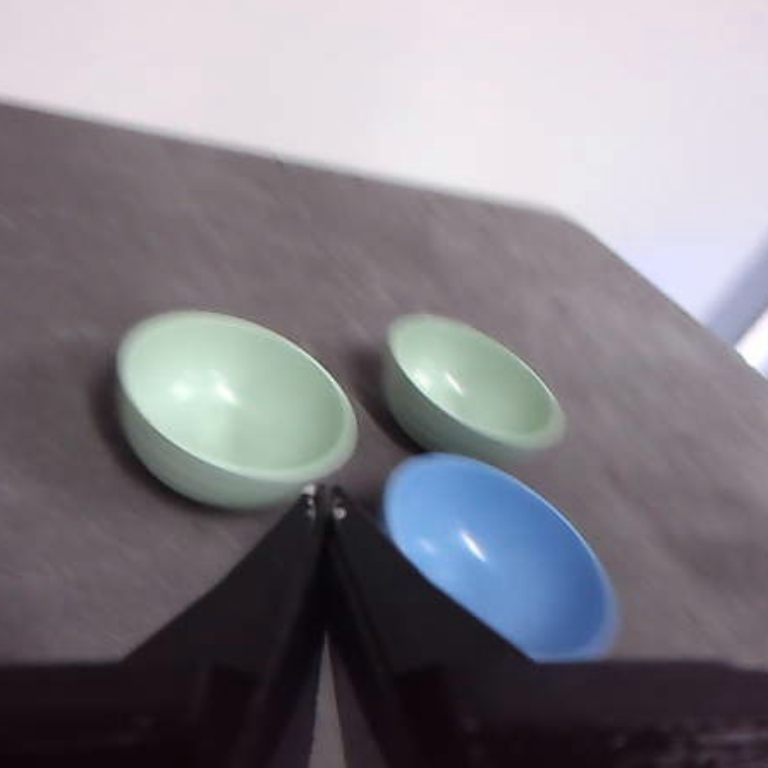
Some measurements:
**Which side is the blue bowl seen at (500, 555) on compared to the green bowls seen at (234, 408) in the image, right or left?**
right

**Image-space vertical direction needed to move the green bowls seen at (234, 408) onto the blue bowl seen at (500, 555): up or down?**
down

